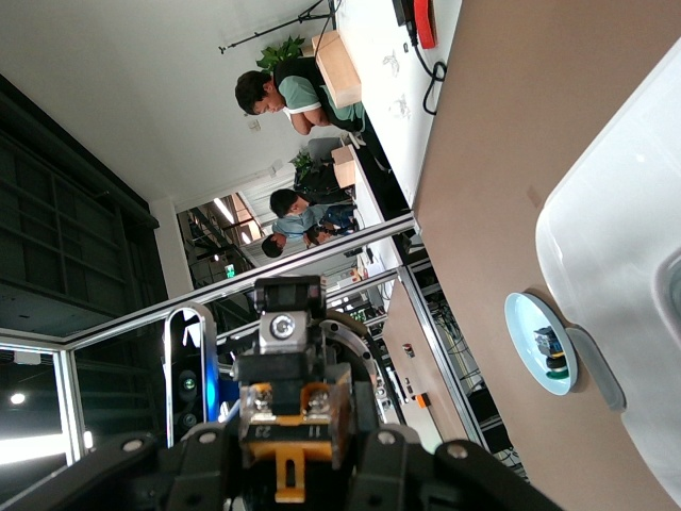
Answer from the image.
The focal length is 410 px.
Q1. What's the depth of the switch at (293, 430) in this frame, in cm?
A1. About 10.8 cm.

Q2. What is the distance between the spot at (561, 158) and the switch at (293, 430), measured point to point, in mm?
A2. About 516 mm.

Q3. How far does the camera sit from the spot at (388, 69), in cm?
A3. About 104.9 cm.

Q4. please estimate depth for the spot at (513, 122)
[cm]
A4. About 58.2 cm.

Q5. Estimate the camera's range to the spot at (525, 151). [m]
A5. About 0.580 m.

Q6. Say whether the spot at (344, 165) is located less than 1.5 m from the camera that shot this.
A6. No.

